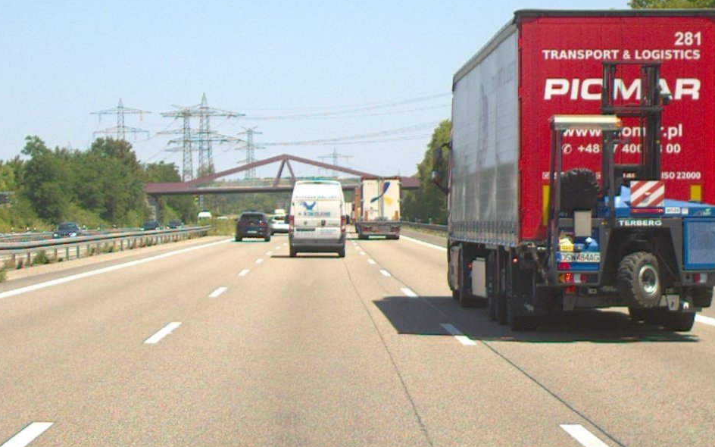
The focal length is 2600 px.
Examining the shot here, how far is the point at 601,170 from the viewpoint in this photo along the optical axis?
30.9m

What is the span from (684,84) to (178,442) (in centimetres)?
1471

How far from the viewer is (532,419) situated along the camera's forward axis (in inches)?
760

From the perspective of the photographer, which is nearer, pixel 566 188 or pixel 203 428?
pixel 203 428

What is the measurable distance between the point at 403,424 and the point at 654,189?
12262 mm

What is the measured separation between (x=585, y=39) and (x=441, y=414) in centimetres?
1197

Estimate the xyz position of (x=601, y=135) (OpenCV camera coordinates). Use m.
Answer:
(2.89, -1.03, 30.86)

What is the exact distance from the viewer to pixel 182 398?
21.0m

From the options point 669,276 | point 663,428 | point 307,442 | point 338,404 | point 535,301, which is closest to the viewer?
point 307,442

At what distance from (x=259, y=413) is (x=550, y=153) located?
11.5 meters

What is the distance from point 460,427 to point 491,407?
6.09 feet

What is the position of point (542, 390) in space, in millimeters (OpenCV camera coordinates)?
(1589, 1426, 22312)

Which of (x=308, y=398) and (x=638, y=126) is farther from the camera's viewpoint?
(x=638, y=126)

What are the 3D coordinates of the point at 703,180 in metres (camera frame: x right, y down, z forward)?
(4.10, -0.51, 30.80)

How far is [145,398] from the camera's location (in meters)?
21.0

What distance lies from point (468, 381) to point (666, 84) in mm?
8437

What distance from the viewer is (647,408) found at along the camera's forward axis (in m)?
20.5

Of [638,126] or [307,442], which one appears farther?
[638,126]

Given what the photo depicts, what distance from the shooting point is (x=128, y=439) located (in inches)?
684

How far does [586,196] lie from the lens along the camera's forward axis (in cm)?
3087

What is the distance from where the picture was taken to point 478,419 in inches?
756

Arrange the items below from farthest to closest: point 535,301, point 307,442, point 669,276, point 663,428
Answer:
1. point 535,301
2. point 669,276
3. point 663,428
4. point 307,442

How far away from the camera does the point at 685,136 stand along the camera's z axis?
30790 millimetres
